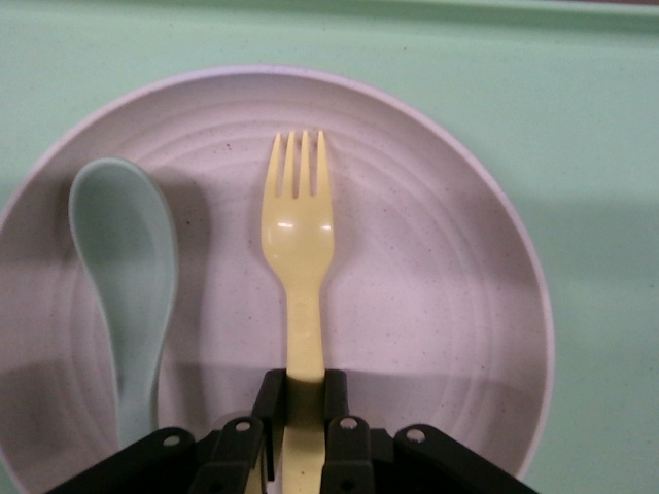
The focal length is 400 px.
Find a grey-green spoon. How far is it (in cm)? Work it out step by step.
Pixel: (124, 258)
Edge pixels: (106, 158), (157, 381)
Span in pixels = √((157 - 106)² + (381 - 158)²) = 229 px
True span ≈ 8.6 cm
Distance from the camera = focal length × true span / span in pixels = 400 × 8.6 / 229 = 15.0 cm
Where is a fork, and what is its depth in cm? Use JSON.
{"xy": [297, 237], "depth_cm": 14.5}
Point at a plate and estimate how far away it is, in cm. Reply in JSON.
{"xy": [432, 309], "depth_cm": 15.9}
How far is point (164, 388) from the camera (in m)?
0.164
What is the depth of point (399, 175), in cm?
15.1
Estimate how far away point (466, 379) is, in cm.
15.8
